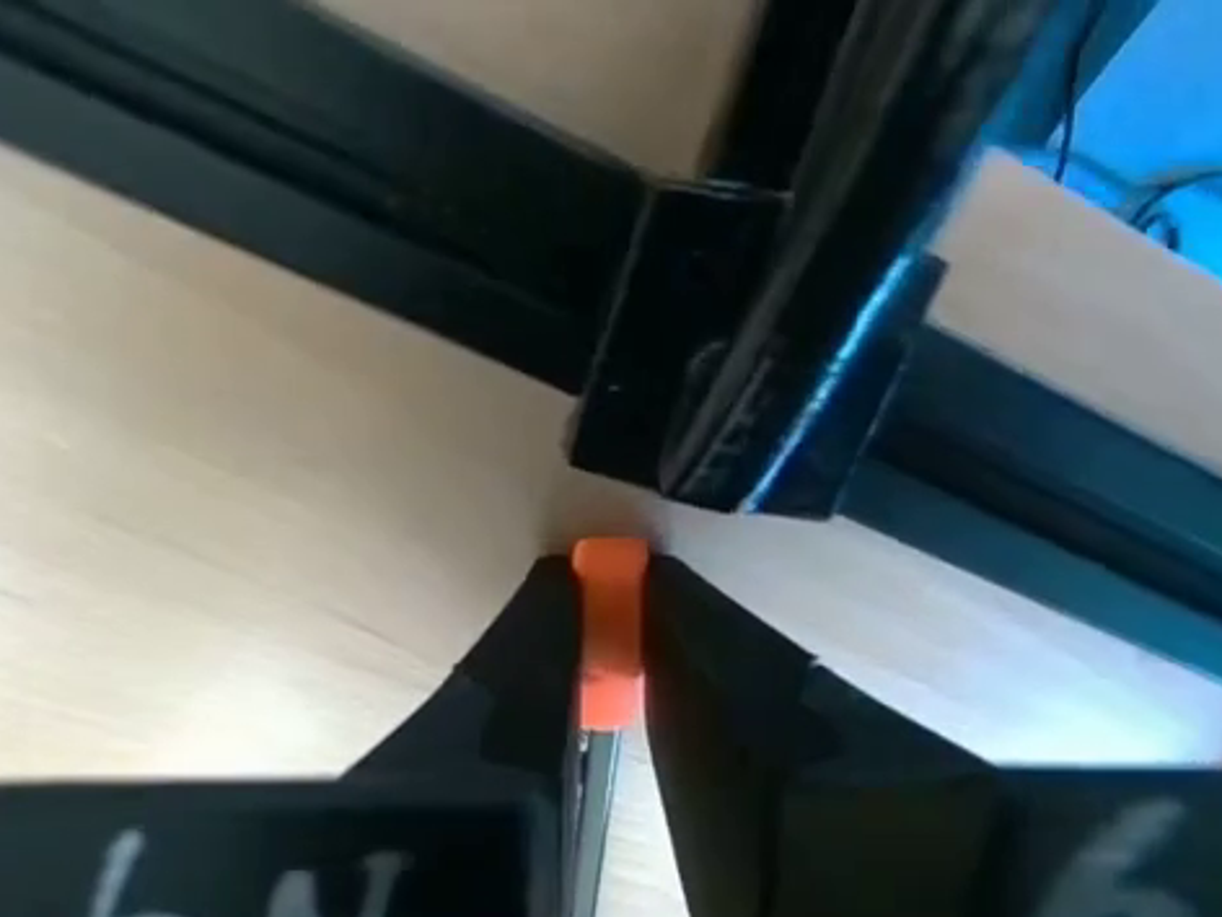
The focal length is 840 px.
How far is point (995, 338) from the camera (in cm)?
9.3
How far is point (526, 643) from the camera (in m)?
0.080
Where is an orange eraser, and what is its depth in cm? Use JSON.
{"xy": [609, 558], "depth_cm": 9.9}
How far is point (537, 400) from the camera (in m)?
0.093
